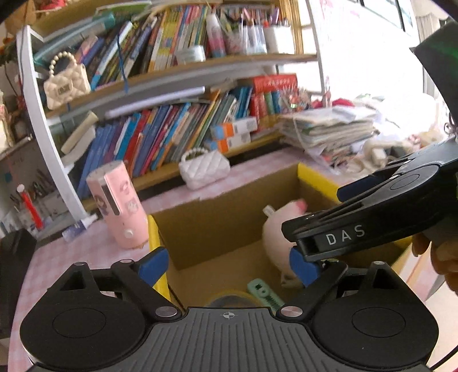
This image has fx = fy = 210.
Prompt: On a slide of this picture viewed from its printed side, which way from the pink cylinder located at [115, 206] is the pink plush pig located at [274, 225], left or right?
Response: Right

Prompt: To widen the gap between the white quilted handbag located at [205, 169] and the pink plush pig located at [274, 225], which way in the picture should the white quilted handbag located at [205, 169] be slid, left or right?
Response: Left

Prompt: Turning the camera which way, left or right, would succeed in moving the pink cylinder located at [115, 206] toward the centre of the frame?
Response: Left

